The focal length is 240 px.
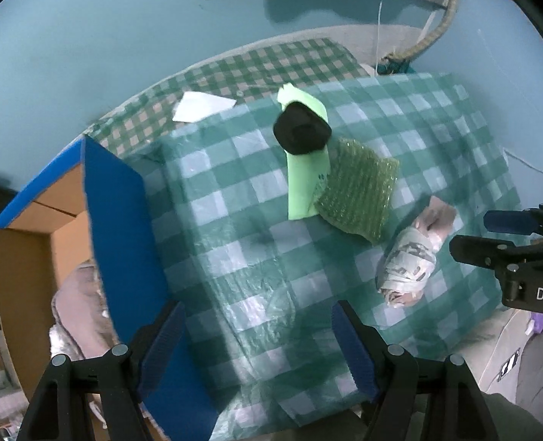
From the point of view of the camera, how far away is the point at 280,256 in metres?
0.23

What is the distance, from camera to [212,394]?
0.634ft

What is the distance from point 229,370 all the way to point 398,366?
19.6 cm

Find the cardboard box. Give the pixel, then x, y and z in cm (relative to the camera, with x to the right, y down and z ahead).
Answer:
(121,227), at (-12.8, 0.3, 17.0)

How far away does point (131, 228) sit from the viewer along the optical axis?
187 millimetres

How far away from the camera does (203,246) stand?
0.759 feet

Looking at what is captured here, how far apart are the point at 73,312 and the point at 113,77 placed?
2.274 feet

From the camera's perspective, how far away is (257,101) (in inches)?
10.65

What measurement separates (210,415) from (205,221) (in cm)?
20.7

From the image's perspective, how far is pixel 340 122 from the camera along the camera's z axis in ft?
0.86

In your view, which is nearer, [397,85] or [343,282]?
[343,282]

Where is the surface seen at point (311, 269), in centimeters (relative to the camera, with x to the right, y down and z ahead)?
(4.0, 4.7, 22.5)

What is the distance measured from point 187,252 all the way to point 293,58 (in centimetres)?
77.6

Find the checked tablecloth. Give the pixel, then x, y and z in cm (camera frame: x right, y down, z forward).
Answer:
(220,250), at (-5.1, 3.0, 23.0)

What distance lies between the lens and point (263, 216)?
0.24 meters

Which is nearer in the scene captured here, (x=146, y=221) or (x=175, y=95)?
(x=146, y=221)

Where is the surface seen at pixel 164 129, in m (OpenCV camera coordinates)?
(-0.331, -0.295, 0.647)

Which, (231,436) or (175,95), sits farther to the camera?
(175,95)

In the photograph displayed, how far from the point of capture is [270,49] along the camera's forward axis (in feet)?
2.20
